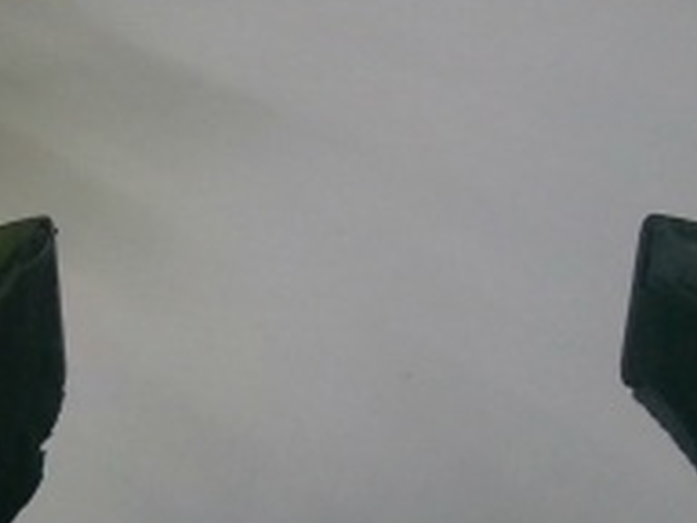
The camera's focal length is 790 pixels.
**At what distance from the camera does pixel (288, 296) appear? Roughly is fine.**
The camera is 0.21 m from pixel (288, 296).

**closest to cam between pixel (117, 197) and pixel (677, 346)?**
It's pixel (677, 346).

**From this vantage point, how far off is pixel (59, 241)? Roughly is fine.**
Maybe 0.22 m.

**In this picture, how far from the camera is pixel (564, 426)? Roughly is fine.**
0.19 m.

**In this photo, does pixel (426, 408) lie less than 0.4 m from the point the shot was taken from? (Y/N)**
Y

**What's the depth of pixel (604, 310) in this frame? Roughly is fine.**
Looks like 0.22 m.

